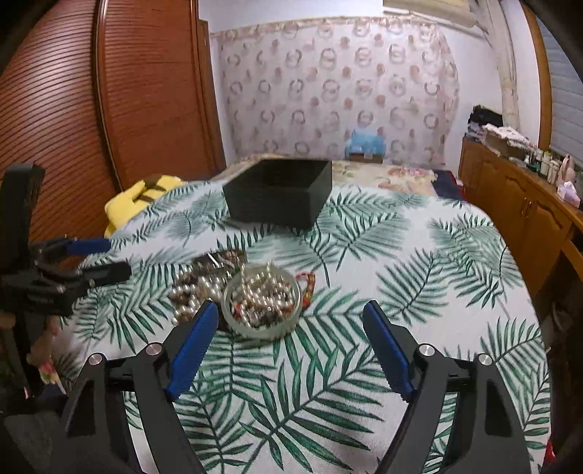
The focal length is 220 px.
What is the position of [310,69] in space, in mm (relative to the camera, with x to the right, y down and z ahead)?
(185, -1612, 1580)

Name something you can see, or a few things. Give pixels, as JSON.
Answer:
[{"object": "pale bangle", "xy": [264, 305]}]

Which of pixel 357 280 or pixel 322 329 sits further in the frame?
pixel 357 280

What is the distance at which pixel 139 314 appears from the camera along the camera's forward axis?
195 mm

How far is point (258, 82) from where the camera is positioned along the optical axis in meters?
1.759

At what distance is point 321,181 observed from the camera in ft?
0.972

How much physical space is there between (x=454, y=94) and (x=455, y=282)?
2184mm

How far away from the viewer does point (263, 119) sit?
199.2cm

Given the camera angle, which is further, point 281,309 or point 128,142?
point 128,142

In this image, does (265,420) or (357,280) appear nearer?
(265,420)

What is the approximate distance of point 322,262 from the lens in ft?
0.785

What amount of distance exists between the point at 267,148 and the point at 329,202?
2086 mm

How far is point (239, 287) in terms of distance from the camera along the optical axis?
19.5 cm

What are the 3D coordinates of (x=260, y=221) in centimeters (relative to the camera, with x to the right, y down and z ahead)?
(-4.1, -3.5, 30.8)

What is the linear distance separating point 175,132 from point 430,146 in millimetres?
2048

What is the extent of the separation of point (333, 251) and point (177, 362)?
20.8 centimetres

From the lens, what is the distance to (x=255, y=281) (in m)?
0.200

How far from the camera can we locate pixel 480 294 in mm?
170
